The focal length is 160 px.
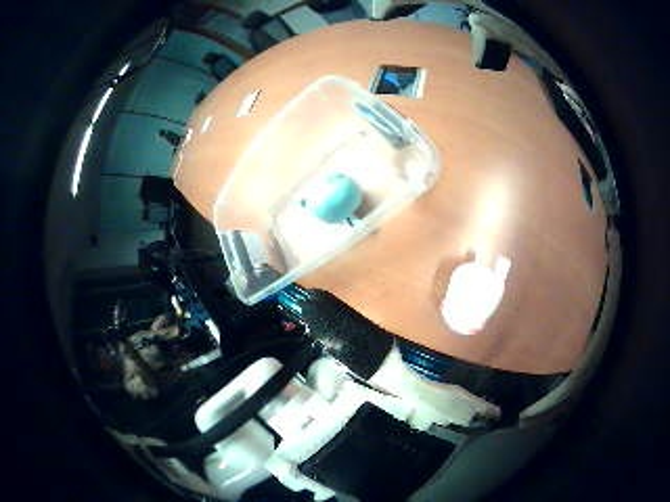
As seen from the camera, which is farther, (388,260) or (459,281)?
(388,260)

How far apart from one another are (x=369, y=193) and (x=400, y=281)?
0.217 metres

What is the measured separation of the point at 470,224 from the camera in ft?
0.872

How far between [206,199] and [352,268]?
0.989 meters

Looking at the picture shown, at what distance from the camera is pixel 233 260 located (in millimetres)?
357

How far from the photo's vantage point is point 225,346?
0.585 m

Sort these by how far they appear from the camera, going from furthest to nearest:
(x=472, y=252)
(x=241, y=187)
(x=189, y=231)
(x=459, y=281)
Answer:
(x=189, y=231) → (x=241, y=187) → (x=472, y=252) → (x=459, y=281)

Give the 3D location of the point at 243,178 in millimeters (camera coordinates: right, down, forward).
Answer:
(-224, -171, 348)

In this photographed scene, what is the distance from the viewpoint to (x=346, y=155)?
37.7 cm

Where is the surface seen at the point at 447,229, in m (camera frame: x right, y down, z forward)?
(0.243, -0.037, 0.290)

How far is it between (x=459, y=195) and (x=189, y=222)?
15.888ft

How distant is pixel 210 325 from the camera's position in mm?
635

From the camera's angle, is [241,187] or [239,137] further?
[239,137]

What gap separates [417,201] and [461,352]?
0.387 metres

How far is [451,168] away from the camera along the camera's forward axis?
27.4 centimetres

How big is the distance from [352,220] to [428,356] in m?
0.446

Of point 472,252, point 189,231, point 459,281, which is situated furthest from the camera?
point 189,231

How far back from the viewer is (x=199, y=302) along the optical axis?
0.659m

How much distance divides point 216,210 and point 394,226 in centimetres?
46.3

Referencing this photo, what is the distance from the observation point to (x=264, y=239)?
1.512ft

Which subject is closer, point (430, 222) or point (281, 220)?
point (430, 222)

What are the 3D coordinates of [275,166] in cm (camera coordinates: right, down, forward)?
(-14.9, -20.7, 36.9)

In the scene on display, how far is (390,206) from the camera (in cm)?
17.6
